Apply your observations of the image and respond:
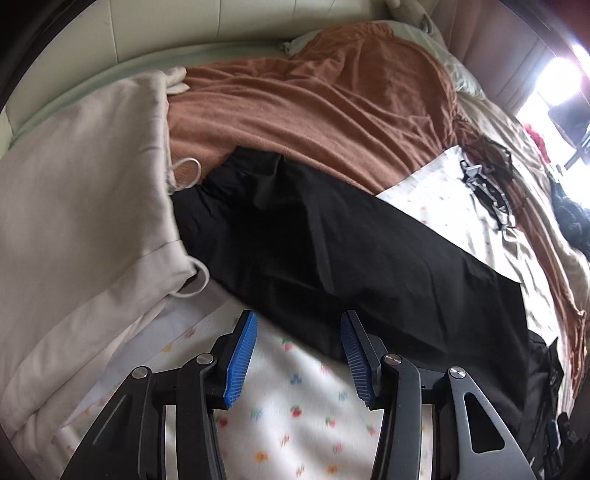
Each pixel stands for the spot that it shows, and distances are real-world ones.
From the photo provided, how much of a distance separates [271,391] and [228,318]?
0.048 metres

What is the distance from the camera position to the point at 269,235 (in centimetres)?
13.3

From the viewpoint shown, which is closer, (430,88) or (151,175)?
(151,175)

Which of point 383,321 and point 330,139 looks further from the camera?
point 330,139

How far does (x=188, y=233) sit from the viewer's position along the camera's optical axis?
0.407ft

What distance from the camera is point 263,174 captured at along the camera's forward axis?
156 millimetres

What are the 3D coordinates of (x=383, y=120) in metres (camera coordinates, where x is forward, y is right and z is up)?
(0.313, 0.147, 0.229)

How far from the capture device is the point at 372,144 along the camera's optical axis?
259 millimetres

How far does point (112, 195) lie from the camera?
9.9 cm

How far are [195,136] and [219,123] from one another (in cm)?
3.4

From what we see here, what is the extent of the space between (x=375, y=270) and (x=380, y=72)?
1.444 feet

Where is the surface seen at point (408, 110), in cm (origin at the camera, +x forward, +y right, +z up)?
(34.2, 22.2, 28.8)

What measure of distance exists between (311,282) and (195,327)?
70 mm

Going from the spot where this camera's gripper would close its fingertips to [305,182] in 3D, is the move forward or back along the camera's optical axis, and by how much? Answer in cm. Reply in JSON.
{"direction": "forward", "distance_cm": 2.4}

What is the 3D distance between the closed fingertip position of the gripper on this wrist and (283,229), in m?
0.052

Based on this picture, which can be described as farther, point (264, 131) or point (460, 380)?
point (264, 131)

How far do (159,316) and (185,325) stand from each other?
0.055 ft

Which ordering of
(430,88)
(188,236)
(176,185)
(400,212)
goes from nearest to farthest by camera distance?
(188,236), (176,185), (400,212), (430,88)

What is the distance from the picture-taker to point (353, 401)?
0.383ft

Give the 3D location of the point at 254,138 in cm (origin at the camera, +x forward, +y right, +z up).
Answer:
(19.7, -4.1, 11.4)

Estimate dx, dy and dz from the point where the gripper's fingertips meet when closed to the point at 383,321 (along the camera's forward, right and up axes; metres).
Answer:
(0.001, 0.055, -0.006)

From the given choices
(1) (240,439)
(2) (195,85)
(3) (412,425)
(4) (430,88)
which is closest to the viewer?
(3) (412,425)

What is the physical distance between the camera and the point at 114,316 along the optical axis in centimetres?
7.1

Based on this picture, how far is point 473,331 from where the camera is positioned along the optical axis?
0.158m

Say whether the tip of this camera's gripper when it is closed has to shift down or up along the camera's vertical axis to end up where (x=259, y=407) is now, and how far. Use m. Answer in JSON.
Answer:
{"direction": "down", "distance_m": 0.046}

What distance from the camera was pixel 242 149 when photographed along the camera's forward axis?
0.180 metres

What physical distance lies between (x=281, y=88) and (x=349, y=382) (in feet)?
1.132
